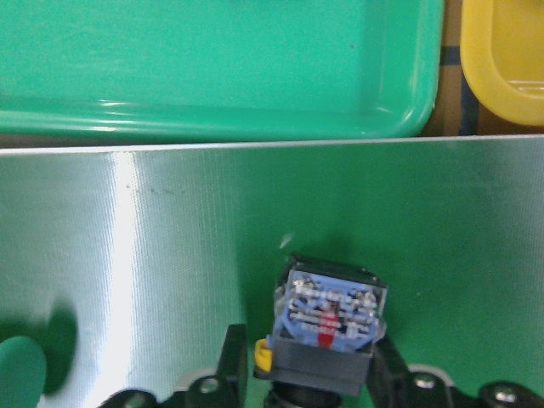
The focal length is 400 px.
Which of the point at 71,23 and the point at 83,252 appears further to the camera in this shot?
the point at 71,23

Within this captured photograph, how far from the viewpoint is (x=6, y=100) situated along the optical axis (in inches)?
8.32

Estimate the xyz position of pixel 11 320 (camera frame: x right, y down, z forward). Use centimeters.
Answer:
(-10.7, 4.7, 16.0)

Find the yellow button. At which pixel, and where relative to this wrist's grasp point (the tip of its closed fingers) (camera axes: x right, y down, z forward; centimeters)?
(264,356), offset (-1.5, -0.7, -2.9)

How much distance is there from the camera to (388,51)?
0.675ft

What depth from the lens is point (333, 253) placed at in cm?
15.3

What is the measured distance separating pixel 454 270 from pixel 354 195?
49 millimetres

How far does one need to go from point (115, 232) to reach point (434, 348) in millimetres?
134

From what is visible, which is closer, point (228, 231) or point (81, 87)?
point (228, 231)

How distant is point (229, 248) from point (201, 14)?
132mm

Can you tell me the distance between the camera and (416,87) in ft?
0.622

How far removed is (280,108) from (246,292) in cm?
10.6

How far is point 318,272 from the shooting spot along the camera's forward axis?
13.0 cm

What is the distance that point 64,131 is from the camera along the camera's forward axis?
0.195 m

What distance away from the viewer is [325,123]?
0.654 ft

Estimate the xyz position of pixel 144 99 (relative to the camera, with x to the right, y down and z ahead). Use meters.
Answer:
(-0.070, -0.057, 0.215)

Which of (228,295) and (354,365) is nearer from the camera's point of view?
(354,365)

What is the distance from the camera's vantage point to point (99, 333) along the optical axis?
160 mm
